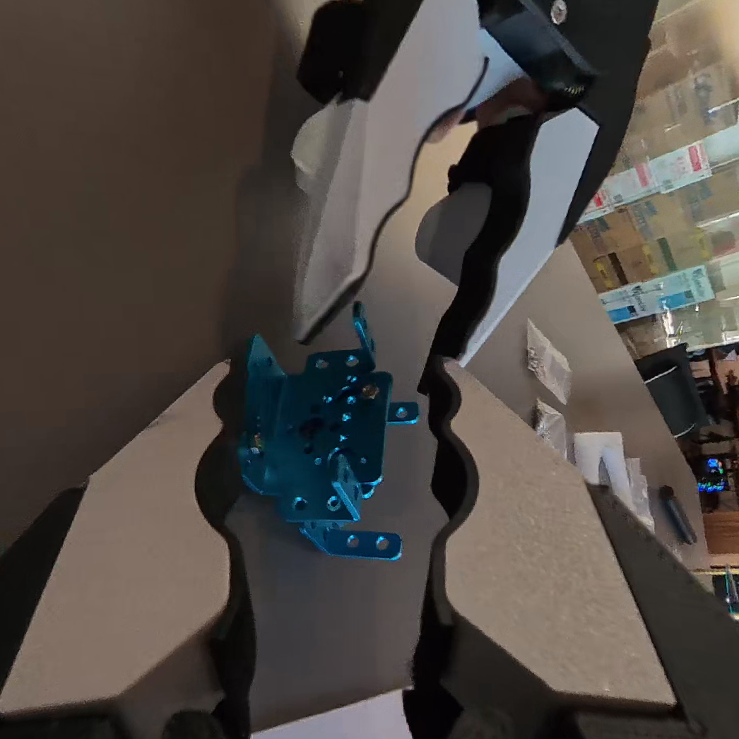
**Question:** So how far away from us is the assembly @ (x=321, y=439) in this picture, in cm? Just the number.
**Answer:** 16.2

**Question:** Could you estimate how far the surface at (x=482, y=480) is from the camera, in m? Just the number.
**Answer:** 0.093

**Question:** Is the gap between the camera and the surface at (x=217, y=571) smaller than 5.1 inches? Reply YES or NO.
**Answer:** YES

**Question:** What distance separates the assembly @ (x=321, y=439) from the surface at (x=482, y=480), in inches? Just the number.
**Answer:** 3.0

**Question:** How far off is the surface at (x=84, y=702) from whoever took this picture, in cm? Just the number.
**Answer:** 5.8

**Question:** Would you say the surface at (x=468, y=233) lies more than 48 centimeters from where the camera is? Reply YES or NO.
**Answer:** NO

